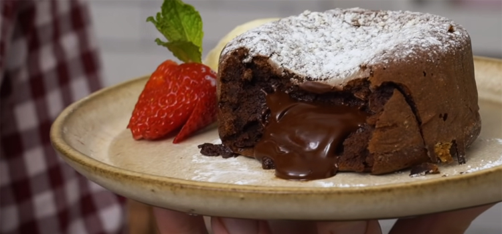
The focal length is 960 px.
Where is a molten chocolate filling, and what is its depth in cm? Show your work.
Location: (305, 136)
Edge pixels: (254, 150), (365, 119)
Size in the image = √((365 - 254)² + (150 - 119)²) = 115 px
Actual size ≈ 3.2 cm
Distance from the camera = focal length × actual size / size in the image = 960 × 3.2 / 115 = 26.7 cm
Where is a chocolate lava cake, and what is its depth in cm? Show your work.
Location: (347, 94)
Edge pixels: (219, 100), (474, 86)
Size in the image = √((474 - 219)² + (100 - 86)²) = 255 px
Actual size ≈ 7.2 cm
Distance from the camera = focal length × actual size / size in the image = 960 × 7.2 / 255 = 27.1 cm
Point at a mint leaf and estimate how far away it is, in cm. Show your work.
Location: (183, 50)
Edge pixels: (155, 40), (201, 56)
Size in the image = √((201 - 155)² + (56 - 40)²) = 49 px
Actual size ≈ 1.6 cm
Distance from the camera = focal length × actual size / size in the image = 960 × 1.6 / 49 = 31.3 cm
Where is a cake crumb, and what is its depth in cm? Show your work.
Location: (216, 150)
Edge pixels: (197, 146), (238, 154)
Size in the image = √((238 - 197)² + (154 - 146)²) = 42 px
Actual size ≈ 1.3 cm
Distance from the camera = focal length × actual size / size in the image = 960 × 1.3 / 42 = 29.7 cm
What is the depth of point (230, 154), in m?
0.29
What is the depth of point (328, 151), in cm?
26.4
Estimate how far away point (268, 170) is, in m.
0.27
